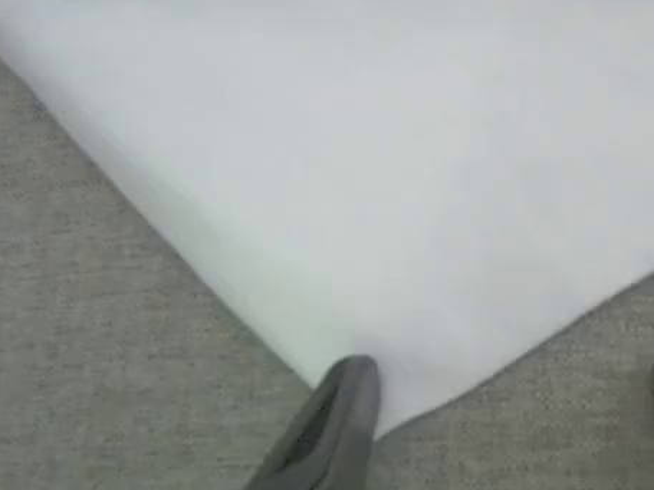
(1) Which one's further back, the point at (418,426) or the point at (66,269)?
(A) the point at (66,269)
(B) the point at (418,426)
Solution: A
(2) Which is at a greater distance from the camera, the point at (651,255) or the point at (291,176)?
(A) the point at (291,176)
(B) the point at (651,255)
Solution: A
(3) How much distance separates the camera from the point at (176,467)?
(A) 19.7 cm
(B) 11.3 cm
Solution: B
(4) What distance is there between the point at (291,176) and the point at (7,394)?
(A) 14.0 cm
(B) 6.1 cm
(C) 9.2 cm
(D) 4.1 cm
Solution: B
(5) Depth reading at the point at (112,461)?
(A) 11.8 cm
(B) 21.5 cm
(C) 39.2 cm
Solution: A
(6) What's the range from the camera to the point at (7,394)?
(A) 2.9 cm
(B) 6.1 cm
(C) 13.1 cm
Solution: C
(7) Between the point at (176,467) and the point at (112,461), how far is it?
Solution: 1.1 cm
